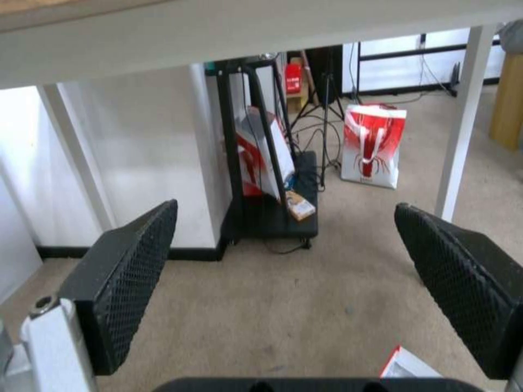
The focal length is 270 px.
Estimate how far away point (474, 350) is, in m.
0.08
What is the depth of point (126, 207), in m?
1.08
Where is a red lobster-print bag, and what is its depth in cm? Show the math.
Location: (373, 144)
Edges: (343, 141), (399, 148)
Apparent span = √((399 − 343)² + (148 − 141)²) = 56 px
True span ≈ 26.9 cm
Depth = focal length × true span ÷ apparent span = 270 × 26.9 ÷ 56 = 129.7 cm
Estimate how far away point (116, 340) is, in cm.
7.4
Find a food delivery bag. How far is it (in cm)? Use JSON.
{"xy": [406, 366], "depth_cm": 43.4}
